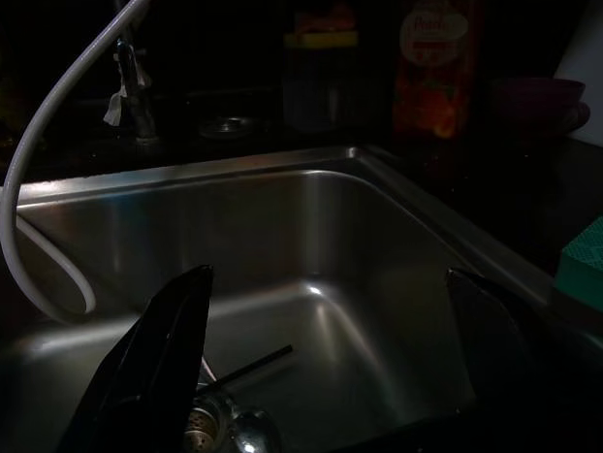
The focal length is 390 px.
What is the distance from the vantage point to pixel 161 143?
485 mm

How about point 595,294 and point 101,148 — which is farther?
point 101,148

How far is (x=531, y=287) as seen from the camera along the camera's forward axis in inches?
10.04

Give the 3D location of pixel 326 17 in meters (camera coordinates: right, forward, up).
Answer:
(0.030, 0.479, 0.255)

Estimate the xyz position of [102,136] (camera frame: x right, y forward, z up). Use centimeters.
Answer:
(-26.0, 50.9, 11.8)

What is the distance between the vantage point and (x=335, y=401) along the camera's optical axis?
1.376ft

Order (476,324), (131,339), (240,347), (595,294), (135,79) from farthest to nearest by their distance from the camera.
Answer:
(240,347)
(135,79)
(595,294)
(476,324)
(131,339)

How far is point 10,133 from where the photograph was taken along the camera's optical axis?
42.5 cm

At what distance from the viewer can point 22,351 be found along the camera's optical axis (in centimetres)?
45.6

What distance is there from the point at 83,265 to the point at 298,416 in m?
0.291

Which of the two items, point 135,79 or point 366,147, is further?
point 366,147

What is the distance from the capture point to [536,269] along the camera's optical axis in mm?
261

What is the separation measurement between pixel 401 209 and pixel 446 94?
0.154m

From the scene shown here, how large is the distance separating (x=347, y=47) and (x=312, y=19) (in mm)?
54

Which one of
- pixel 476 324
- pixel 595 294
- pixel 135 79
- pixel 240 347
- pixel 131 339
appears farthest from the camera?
pixel 240 347

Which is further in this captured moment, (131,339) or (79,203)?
(79,203)

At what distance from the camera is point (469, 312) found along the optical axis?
10.1 centimetres

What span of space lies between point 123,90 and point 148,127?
6.2cm

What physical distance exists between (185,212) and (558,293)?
37.0 centimetres

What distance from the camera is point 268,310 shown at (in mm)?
519

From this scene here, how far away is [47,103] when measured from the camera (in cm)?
32.2

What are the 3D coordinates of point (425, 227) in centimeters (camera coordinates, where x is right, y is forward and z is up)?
(10.9, 35.5, -0.1)

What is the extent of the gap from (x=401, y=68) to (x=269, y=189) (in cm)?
21.2
